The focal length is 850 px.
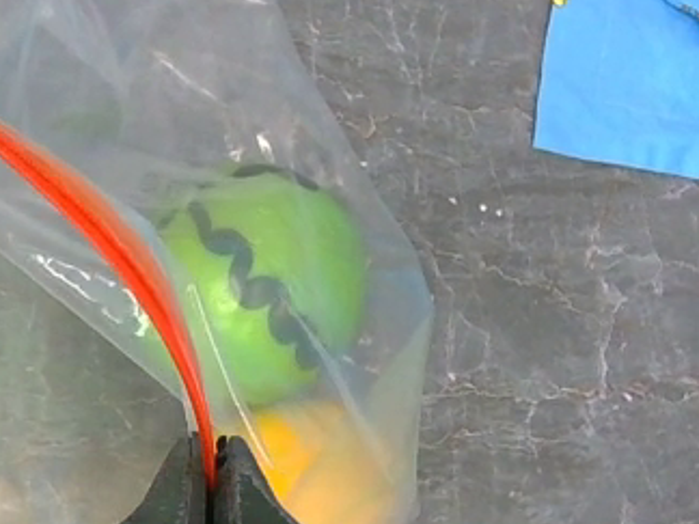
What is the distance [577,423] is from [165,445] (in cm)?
17.4

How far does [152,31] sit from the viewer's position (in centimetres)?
34.0

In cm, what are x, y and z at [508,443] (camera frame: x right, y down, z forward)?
(6.5, 7.6, 35.7)

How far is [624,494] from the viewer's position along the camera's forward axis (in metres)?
0.37

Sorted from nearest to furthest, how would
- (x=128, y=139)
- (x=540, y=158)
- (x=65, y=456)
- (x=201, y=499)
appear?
(x=201, y=499) → (x=65, y=456) → (x=128, y=139) → (x=540, y=158)

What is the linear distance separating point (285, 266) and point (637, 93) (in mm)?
177

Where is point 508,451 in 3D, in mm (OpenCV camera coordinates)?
(65, 79, 357)

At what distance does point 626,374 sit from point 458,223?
0.10m

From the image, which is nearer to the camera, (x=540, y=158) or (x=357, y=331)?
(x=357, y=331)

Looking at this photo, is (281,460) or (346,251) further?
(346,251)

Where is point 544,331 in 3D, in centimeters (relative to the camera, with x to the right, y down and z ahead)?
(8.1, 3.0, 36.9)

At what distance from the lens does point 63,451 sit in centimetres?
30.6

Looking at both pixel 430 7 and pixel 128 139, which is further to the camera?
pixel 430 7

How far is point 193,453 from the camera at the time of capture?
130 mm

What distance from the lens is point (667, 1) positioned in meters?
0.40

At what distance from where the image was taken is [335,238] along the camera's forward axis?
0.34 m

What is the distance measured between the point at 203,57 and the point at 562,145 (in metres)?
0.16

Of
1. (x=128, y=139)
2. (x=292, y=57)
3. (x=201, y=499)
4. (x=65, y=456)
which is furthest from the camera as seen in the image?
(x=292, y=57)

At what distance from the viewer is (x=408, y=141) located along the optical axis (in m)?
0.36

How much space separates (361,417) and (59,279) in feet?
0.43

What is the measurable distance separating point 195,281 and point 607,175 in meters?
0.19

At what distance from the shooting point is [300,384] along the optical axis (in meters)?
0.33

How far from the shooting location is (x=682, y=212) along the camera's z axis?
395 millimetres
